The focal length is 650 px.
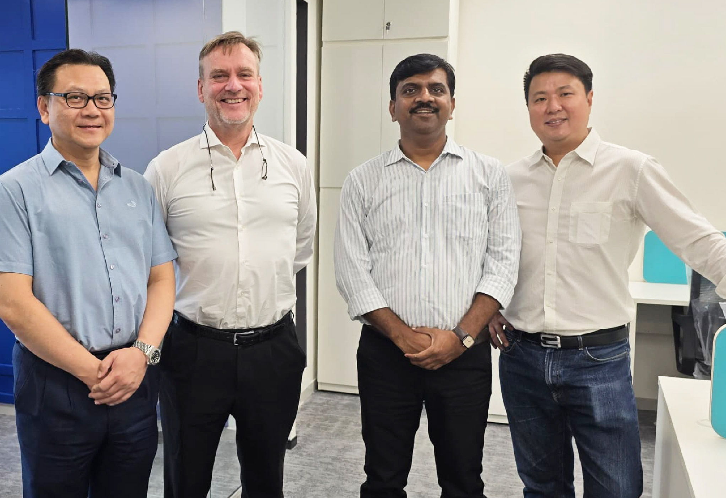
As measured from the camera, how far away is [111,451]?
1630 millimetres

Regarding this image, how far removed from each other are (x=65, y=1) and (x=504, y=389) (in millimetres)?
1740

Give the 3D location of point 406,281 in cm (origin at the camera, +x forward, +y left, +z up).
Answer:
(192, -13, -9)

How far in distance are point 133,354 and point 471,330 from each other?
926 millimetres

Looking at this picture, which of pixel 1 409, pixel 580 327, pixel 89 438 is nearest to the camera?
pixel 89 438

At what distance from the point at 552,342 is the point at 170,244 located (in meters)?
1.13

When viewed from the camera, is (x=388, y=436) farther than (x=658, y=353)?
No

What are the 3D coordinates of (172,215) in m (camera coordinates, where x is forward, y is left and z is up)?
(1.93, 0.57, 0.10)

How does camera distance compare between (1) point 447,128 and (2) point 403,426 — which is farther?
(1) point 447,128

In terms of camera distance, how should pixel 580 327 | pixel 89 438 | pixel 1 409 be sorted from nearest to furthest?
pixel 89 438, pixel 580 327, pixel 1 409

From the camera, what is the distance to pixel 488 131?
3.95 m

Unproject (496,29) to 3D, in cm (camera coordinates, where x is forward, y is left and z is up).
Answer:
(387, -80, 131)

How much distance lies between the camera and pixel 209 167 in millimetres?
1962

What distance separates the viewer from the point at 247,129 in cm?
203

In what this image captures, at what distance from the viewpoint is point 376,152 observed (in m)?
3.80

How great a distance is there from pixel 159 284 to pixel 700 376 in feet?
8.45

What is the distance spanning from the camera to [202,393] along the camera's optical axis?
1.88 meters

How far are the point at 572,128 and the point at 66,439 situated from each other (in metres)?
1.58

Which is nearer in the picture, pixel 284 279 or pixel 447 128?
pixel 284 279

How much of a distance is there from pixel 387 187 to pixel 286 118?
1.08 metres

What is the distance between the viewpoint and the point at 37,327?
4.84ft

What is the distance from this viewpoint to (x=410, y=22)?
11.9 feet

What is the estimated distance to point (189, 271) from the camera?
192 cm
